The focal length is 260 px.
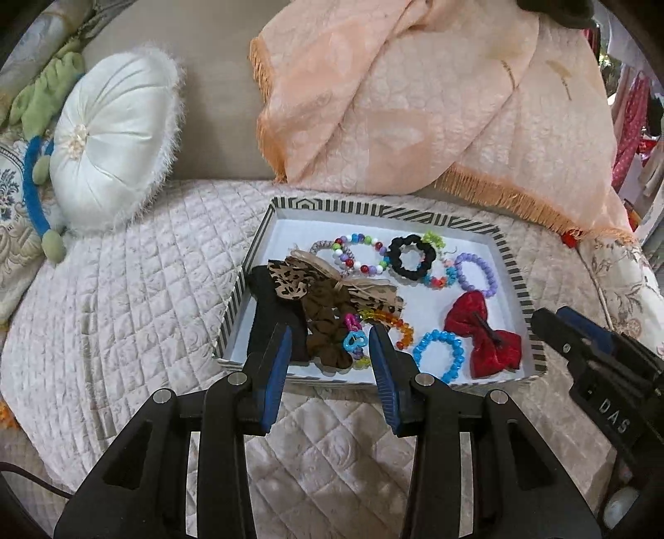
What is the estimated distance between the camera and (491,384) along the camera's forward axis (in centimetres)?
18.0

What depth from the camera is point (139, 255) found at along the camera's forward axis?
1.017ft

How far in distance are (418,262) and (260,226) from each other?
0.20m

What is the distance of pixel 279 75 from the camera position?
0.30 metres

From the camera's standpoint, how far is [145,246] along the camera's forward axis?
0.32m

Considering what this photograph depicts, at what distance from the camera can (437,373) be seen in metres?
0.22

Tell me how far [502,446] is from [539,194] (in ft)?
1.62

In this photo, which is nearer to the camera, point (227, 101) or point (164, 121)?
point (164, 121)

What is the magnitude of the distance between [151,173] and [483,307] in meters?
0.51

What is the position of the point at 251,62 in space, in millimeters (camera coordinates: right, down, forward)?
(-130, -351, 308)

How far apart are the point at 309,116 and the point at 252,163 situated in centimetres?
16.9

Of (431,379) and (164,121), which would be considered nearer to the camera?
(431,379)

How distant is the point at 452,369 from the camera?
0.715 ft

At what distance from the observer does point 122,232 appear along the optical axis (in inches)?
13.42

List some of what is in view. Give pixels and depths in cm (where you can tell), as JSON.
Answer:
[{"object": "multicolour bead bracelet", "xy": [361, 239]}, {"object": "peach fringed throw", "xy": [394, 104], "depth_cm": 31.0}, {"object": "black scrunchie", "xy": [394, 257], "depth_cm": 29.4}, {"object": "striped-rim tray", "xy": [374, 207], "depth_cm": 32.6}, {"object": "leopard bow", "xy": [286, 282], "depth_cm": 23.4}, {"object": "brown scrunchie", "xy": [328, 299], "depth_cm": 23.4}]

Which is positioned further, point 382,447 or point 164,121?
point 164,121

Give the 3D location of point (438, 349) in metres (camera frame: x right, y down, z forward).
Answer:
(0.111, 0.079, 0.235)

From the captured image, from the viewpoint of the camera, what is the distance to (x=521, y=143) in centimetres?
28.9
